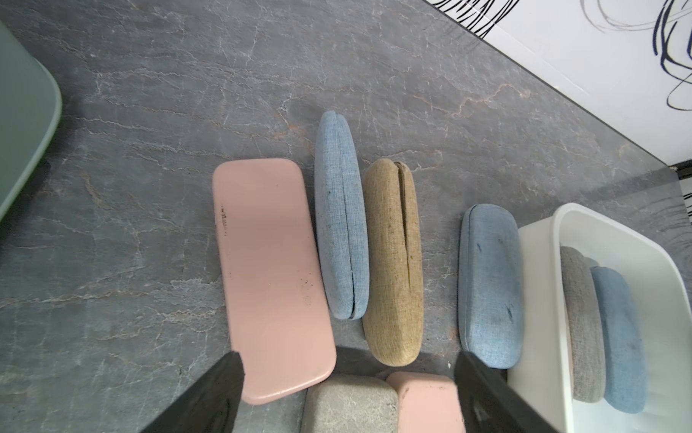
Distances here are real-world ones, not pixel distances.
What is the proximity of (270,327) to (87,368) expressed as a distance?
11.4 cm

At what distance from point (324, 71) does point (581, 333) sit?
0.395 m

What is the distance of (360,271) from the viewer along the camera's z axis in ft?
0.590

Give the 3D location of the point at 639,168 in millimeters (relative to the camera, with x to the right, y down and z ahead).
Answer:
(608, -93, 517)

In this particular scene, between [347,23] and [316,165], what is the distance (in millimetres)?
219

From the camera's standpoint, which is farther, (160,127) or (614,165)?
(614,165)

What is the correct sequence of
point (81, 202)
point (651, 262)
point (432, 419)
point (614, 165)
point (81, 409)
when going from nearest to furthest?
point (81, 409)
point (81, 202)
point (432, 419)
point (651, 262)
point (614, 165)

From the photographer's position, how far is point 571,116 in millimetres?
466

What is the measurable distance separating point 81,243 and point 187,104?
127 millimetres

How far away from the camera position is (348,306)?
0.178 meters

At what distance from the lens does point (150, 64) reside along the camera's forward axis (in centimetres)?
22.4

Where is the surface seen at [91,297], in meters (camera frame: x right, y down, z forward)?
(-0.170, 0.051, 0.174)

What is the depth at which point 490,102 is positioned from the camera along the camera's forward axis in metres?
0.386

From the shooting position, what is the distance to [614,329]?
12.21 inches

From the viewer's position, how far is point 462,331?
25.5 centimetres

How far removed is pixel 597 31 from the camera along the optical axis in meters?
0.417

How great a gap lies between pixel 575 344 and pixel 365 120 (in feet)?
1.070

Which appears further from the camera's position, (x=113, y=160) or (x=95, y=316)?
(x=113, y=160)

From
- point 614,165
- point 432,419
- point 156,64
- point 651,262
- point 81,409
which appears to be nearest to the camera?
point 81,409

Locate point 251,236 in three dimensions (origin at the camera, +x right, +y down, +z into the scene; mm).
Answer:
(-70, 14, 190)

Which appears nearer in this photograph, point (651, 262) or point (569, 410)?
point (569, 410)

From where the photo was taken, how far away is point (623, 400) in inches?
11.65

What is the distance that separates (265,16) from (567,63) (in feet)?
1.754
